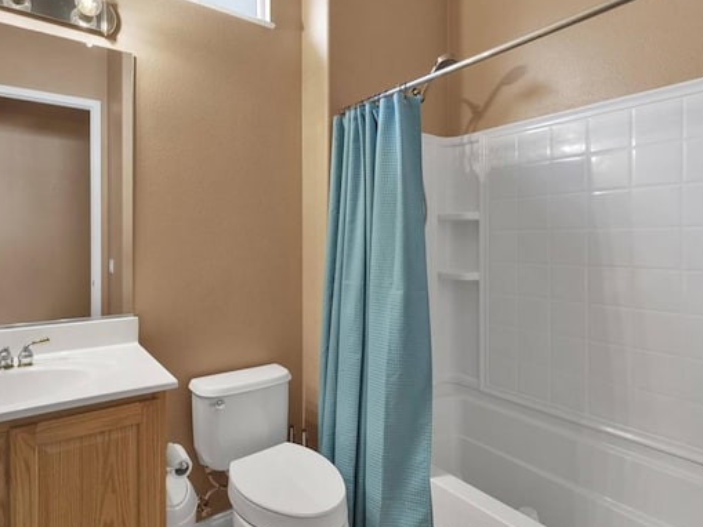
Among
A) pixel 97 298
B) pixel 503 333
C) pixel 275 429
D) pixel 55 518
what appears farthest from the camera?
pixel 503 333

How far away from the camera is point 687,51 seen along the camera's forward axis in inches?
64.0

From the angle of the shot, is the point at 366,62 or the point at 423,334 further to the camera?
the point at 366,62

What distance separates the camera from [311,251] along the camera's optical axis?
6.71 ft

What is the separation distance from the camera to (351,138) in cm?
171

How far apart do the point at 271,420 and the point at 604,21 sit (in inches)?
85.1

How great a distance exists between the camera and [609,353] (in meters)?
1.82

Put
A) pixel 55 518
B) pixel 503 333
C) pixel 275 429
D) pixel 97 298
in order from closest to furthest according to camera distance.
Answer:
1. pixel 55 518
2. pixel 97 298
3. pixel 275 429
4. pixel 503 333

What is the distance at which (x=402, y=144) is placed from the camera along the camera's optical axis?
1.55 metres

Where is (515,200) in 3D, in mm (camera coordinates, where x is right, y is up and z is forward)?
(776, 302, 2100)

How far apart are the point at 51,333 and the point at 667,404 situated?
88.2 inches

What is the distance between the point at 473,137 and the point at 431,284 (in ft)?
2.63

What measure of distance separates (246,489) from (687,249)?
1.75m

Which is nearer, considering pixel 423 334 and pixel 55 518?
pixel 55 518

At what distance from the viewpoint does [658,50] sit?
169cm

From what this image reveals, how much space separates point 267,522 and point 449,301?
56.0 inches

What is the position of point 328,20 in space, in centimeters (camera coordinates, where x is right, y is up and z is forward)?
(-11, 110, 190)

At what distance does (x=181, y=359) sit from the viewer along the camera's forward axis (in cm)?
173

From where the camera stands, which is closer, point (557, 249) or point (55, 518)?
point (55, 518)

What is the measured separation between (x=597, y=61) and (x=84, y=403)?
223cm

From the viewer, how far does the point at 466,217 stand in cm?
224

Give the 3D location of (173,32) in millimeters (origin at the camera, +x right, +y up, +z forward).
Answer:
(-733, 950, 1668)

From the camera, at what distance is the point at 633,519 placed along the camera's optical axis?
1.71 m
